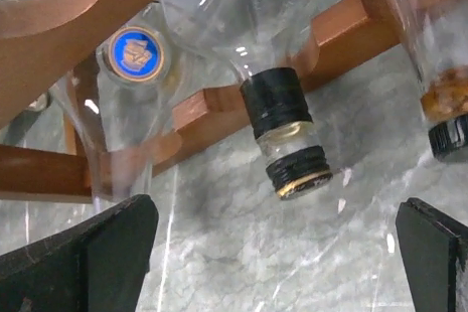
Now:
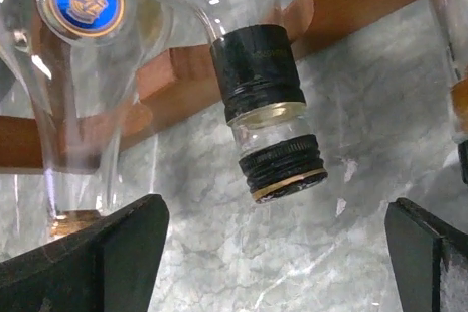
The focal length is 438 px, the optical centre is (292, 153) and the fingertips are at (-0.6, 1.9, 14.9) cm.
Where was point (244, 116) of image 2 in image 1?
[269, 134]
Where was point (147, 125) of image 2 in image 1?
[173, 155]
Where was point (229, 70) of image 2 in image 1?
[258, 100]
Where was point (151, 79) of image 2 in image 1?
[187, 112]
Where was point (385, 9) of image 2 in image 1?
[368, 56]
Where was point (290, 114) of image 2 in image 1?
[302, 131]
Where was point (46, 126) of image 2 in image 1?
[94, 155]
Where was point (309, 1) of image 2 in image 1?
[315, 50]
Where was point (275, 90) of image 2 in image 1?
[291, 113]
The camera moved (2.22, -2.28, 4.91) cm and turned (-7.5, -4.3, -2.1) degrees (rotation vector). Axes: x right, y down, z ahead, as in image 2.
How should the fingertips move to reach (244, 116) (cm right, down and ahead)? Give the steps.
In image 1: (269, 134)
Lens distortion: small
Without the rotation = (269, 134) rotated by (7.5, 4.3, 2.1) degrees = (304, 76)
Shift in x = 304 - 244 = 60 px
Pixels from centre = 304 - 292 = 12 px
Depth = (focal length · move right - pixels from centre · move ahead) / shift = (438 · 2.22 - 12 · 4.91) / 60 = (972.36 - 58.92) / 60 = 913.44 / 60 = 15.2 cm
Right of the camera = (x - centre x) · depth / focal length = (244 - 292) · 15.2 / 438 = -1.7 cm
Down from the camera = (y - centre y) · depth / focal length = (116 - 153) · 15.2 / 438 = -1.3 cm
From the fingertips = (right, down, depth) - fingertips = (-1.7, -1.3, 15.2) - (-0.6, 1.9, 14.9) = (-1.1, -3.2, 0.3) cm
Between the fingers? no
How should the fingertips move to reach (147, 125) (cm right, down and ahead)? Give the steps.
In image 1: (173, 155)
Lens distortion: small
Without the rotation = (173, 155) rotated by (7.5, 4.3, 2.1) degrees = (208, 94)
Shift in x = 208 - 147 = 61 px
Pixels from centre = 208 - 292 = -84 px
Depth = (focal length · move right - pixels from centre · move ahead) / shift = (438 · 2.22 - (-84) · 4.91) / 61 = (972.36 - (-412.44)) / 61 = 1384.8 / 61 = 22.7 cm
Right of the camera = (x - centre x) · depth / focal length = (147 - 292) · 22.7 / 438 = -7.5 cm
Down from the camera = (y - centre y) · depth / focal length = (125 - 153) · 22.7 / 438 = -1.5 cm
From the fingertips = (right, down, depth) - fingertips = (-7.5, -1.5, 22.7) - (-0.6, 1.9, 14.9) = (-6.9, -3.4, 7.8) cm
Between the fingers? no
